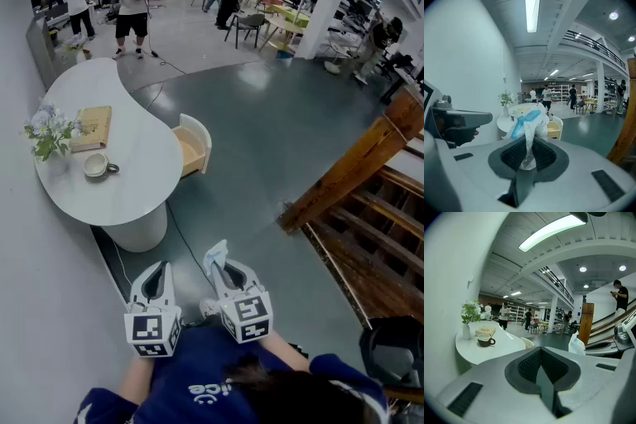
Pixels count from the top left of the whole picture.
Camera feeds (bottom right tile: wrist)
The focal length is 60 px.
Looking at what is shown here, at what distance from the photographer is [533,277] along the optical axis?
7.101 ft

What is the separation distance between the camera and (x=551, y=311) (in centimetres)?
360.4

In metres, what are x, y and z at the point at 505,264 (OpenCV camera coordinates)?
(-0.822, -1.674, 1.581)

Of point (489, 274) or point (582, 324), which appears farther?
point (489, 274)

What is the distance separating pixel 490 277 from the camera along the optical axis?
8.846 ft

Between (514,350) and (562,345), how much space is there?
2.193m

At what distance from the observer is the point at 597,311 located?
1.277 metres

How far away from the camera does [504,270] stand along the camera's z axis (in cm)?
213.2

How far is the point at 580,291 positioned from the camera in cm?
551.6

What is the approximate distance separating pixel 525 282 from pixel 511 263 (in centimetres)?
138.2

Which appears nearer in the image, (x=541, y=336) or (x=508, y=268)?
(x=508, y=268)

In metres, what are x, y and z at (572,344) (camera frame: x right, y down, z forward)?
(0.102, 0.068, 0.123)

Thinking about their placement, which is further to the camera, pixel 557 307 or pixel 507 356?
pixel 557 307

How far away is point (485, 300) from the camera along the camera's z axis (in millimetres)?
4819

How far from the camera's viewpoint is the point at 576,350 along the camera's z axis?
0.111 m

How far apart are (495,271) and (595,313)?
4.126m

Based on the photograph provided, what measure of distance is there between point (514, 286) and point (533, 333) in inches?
124.76
